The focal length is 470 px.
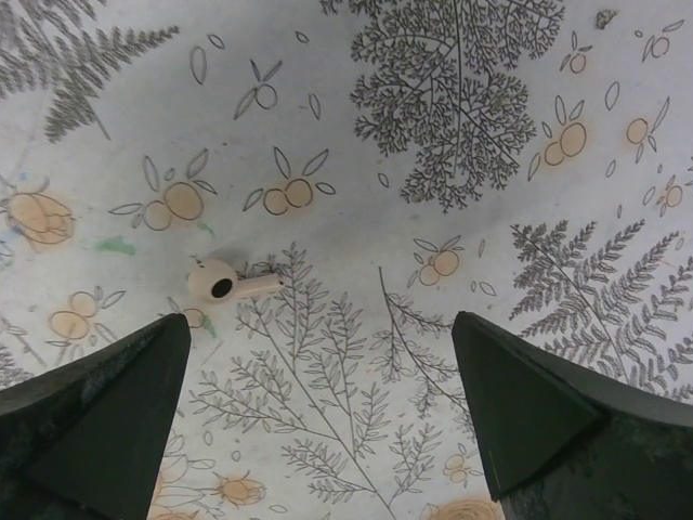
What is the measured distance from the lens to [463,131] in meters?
0.156

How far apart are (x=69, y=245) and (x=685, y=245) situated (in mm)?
230

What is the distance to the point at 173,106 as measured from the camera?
135mm

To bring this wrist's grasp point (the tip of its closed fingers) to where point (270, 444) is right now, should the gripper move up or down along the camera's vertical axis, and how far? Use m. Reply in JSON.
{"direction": "down", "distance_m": 0.058}

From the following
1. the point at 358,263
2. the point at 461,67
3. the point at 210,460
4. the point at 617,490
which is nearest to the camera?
the point at 617,490

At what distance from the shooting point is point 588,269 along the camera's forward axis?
0.620 feet

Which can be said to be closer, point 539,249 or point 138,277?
point 138,277

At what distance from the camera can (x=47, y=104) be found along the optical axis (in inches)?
5.04

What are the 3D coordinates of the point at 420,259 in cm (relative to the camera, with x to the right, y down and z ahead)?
(2.7, 0.0, 17.2)

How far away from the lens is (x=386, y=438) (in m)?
0.206

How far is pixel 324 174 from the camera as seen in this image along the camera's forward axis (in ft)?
0.500

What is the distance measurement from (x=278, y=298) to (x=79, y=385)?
87 mm

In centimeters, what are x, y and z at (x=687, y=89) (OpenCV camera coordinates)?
(11.6, -5.8, 16.5)

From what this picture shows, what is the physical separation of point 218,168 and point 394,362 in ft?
0.334

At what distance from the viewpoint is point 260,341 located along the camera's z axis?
17.4cm

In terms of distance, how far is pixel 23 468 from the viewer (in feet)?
0.215

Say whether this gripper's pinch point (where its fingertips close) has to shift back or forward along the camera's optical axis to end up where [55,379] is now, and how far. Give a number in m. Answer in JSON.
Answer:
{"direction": "back", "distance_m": 0.060}

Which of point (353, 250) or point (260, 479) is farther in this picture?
point (260, 479)

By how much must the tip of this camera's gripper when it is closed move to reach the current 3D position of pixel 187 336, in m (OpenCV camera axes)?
(-0.042, 0.004, -0.002)

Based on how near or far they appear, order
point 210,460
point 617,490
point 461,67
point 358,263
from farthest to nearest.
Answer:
point 210,460, point 358,263, point 461,67, point 617,490

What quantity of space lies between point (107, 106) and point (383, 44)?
0.271ft

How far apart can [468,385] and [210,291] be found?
0.089m

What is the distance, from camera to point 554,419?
0.086 m

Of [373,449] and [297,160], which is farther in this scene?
[373,449]

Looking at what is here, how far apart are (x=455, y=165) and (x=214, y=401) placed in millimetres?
126

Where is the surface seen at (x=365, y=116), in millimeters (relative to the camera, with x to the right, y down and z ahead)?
(6, -45, 147)

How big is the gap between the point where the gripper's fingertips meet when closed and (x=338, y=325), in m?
0.029
